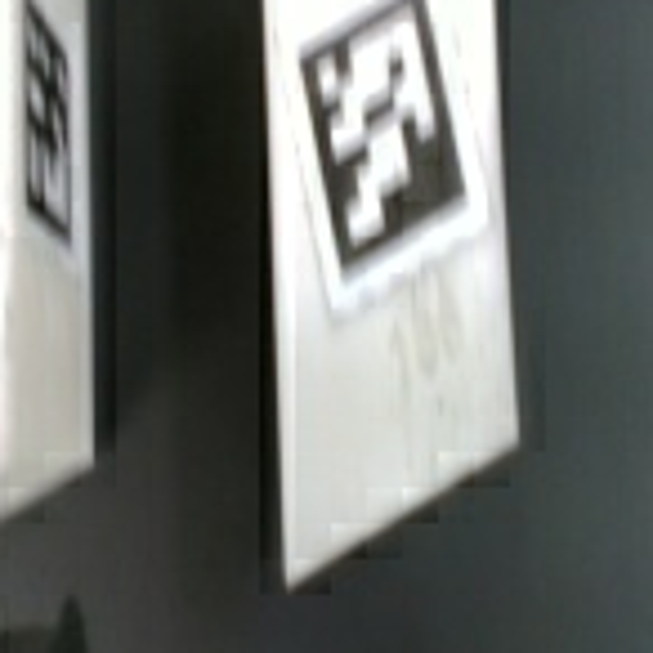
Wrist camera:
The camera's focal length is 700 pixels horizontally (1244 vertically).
What's the depth to pixel column 552, row 579?
Around 5.3 inches
Give me the depth of pixel column 306, row 377.
Around 4.0 inches
Tell which is farther away: pixel column 404, row 212 or pixel column 364, row 547.
Pixel column 364, row 547
What's the depth to pixel column 610, row 368?
Around 5.4 inches
Tell me how far into the scene pixel column 172, row 38 sits, measured from the camera.
Around 5.5 inches
Report the depth value at pixel column 78, row 69.
Around 5.3 inches
